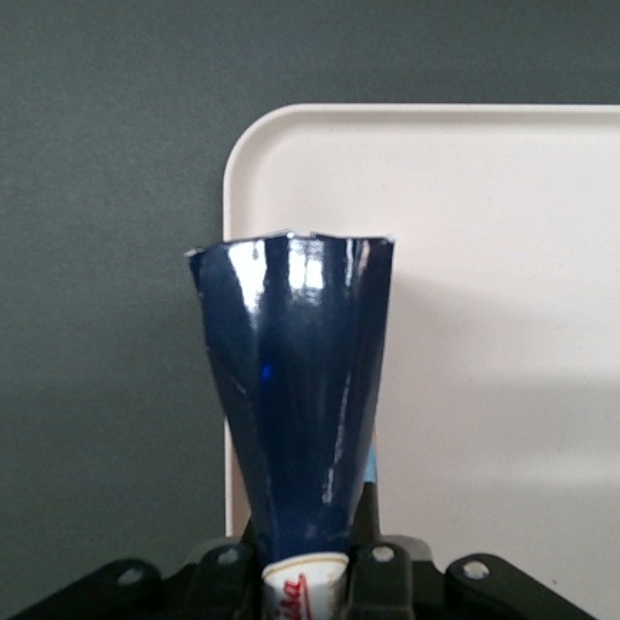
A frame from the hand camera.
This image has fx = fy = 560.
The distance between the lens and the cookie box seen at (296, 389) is 11.0 cm.
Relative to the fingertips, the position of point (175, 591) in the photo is lower.
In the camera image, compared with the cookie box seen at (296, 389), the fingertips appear lower.
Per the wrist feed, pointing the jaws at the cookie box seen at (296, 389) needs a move up.
